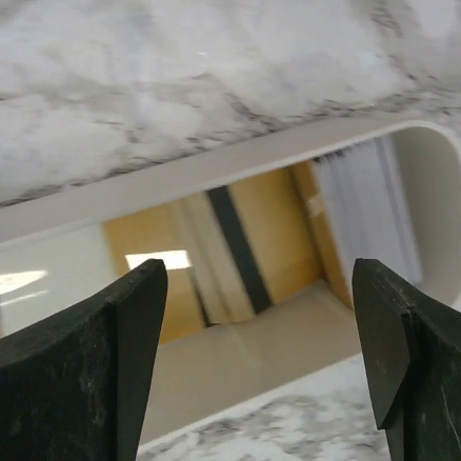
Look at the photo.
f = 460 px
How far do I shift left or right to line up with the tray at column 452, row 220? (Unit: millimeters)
right 93 mm
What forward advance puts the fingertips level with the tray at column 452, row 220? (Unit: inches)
about 2.3 in
